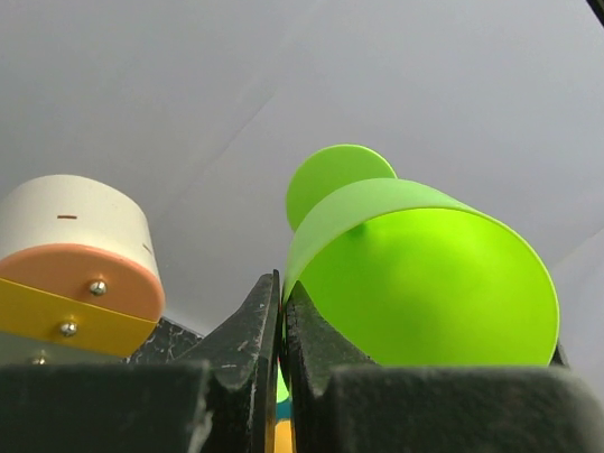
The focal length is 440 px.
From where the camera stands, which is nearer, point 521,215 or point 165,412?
point 165,412

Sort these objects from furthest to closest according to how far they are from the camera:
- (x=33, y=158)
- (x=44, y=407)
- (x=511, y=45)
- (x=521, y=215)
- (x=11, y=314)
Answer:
(x=521, y=215)
(x=511, y=45)
(x=33, y=158)
(x=11, y=314)
(x=44, y=407)

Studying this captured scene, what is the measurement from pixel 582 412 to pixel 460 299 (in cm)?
13.7

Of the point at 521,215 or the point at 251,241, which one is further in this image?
the point at 521,215

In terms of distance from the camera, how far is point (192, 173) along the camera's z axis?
810 mm

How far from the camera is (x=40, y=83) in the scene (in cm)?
68.1

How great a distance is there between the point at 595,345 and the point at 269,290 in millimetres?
972

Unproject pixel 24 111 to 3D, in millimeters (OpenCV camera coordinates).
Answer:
(-452, -187, 695)

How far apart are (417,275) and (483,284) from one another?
0.029 m

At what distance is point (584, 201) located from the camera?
3.181ft

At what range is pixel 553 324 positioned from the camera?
135 mm

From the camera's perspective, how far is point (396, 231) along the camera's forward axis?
0.188 m

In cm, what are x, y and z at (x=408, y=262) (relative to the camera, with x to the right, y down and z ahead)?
(4.4, 1.5, 18.2)

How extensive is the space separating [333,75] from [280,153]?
166 mm

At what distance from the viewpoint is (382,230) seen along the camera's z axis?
0.192m

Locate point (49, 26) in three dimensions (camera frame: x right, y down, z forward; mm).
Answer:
(-378, -300, 643)

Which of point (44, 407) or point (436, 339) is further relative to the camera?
point (436, 339)

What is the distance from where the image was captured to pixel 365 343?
17.2 centimetres

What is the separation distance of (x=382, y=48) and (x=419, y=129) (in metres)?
0.169

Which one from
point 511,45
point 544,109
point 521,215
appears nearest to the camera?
point 511,45

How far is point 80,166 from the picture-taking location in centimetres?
76.0

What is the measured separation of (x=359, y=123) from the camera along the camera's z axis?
32.22 inches
